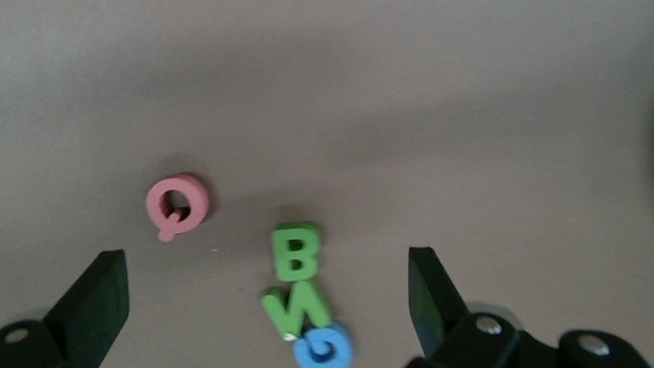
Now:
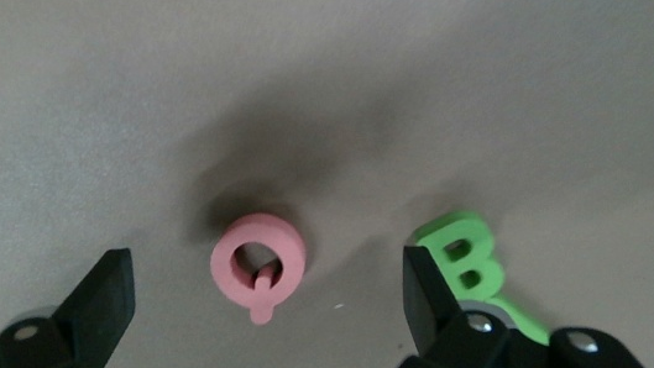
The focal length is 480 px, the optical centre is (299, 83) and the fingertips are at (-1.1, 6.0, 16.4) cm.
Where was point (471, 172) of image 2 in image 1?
[323, 203]
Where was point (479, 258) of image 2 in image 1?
[306, 254]
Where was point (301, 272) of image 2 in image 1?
[200, 219]
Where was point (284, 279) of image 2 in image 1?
[188, 220]
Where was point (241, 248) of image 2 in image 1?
[170, 193]
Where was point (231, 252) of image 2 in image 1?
[163, 192]
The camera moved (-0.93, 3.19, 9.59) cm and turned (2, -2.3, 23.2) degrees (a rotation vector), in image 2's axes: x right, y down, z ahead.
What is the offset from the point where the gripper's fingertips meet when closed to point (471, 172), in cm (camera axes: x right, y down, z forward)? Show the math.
Same point in image 1: (323, 203)
Lens distortion: small
Corrected for the turn = (323, 203) rotated by (-2, 2.3, -23.2) degrees = (392, 198)
Disparity in x = 392 - 471 = -79 px
Pixels from centre = 392 - 299 = 93 px
Depth = (focal length * move right - pixels from centre * move ahead) / disparity = (480 * (-0.93) - 93 * 9.59) / (-79) = (-446.4 - 891.87) / (-79) = -1338.27 / (-79) = 16.9 cm
Right of the camera = (x - centre x) * depth / focal length = (471 - 299) * 16.9 / 480 = 6.1 cm
Down from the camera = (y - centre y) * depth / focal length = (172 - 83) * 16.9 / 480 = 3.1 cm
Offset = (right, down, depth) - fingertips = (6.1, 3.1, 16.9) - (-1.1, 6.0, 16.4) = (7.2, -2.9, 0.5) cm
Between the fingers? no
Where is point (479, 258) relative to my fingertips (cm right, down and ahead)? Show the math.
Same point in image 1: (306, 254)
Lens distortion: small
Corrected for the turn = (306, 254) rotated by (-2, 2.3, -23.2) degrees = (396, 253)
Disparity in x = 396 - 479 = -83 px
Pixels from centre = 396 - 299 = 97 px
Depth = (focal length * move right - pixels from centre * move ahead) / disparity = (480 * (-0.93) - 97 * 9.59) / (-83) = (-446.4 - 930.23) / (-83) = -1376.63 / (-83) = 16.6 cm
Right of the camera = (x - centre x) * depth / focal length = (479 - 299) * 16.6 / 480 = 6.2 cm
Down from the camera = (y - centre y) * depth / focal length = (258 - 83) * 16.6 / 480 = 6.1 cm
Offset = (right, down, depth) - fingertips = (6.2, 6.1, 16.6) - (-1.1, 6.0, 16.4) = (7.3, 0.1, 0.2) cm
Between the fingers? no
